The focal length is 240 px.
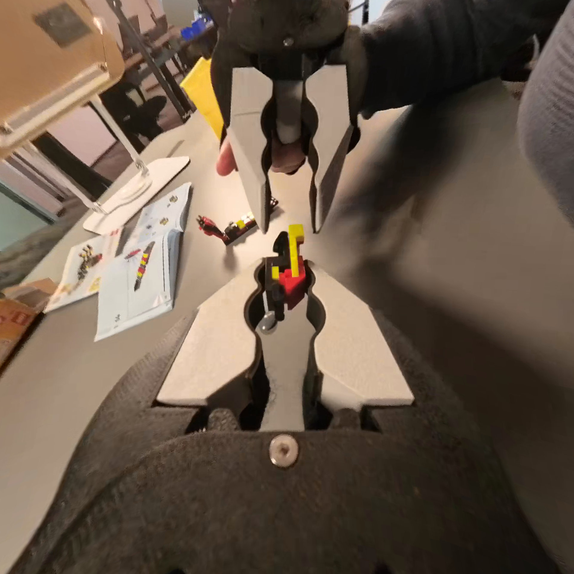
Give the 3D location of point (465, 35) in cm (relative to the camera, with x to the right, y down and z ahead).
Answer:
(17.1, -24.0, 23.0)

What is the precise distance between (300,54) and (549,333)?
8.42 inches

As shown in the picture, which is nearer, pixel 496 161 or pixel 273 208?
pixel 496 161

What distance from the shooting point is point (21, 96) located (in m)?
0.341

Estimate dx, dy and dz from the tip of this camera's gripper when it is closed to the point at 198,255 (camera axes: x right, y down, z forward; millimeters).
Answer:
(-106, -23, 139)

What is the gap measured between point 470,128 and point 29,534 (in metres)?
0.500

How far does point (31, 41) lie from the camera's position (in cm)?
35.3

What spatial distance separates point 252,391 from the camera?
7.2 centimetres

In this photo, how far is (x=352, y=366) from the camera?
0.073 metres

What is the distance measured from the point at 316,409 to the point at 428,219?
171 mm

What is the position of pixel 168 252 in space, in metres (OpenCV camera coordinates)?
(-0.140, -0.040, 0.285)

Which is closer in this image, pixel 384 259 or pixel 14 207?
pixel 384 259

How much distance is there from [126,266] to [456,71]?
0.427 m

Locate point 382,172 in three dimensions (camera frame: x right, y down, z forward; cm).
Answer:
(10.0, -12.0, 25.3)

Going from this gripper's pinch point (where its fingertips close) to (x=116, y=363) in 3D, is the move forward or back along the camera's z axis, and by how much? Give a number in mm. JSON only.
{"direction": "forward", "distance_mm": 84}

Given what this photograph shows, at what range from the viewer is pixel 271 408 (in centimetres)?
15.9

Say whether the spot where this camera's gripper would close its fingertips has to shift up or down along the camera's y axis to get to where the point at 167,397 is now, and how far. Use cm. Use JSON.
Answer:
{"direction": "down", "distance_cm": 4.4}

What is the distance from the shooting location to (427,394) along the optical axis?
0.215ft

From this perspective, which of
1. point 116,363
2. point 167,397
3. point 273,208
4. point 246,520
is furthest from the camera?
point 273,208

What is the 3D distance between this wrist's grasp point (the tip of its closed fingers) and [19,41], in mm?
544

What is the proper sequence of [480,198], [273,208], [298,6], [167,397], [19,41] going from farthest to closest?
[19,41] > [273,208] > [480,198] > [298,6] > [167,397]

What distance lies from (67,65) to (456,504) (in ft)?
2.093

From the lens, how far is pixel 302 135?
0.628 feet

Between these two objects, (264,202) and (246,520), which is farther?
(264,202)

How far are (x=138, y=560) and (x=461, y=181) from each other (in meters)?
0.279

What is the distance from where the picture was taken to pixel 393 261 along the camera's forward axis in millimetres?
188

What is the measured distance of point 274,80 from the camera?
0.163m
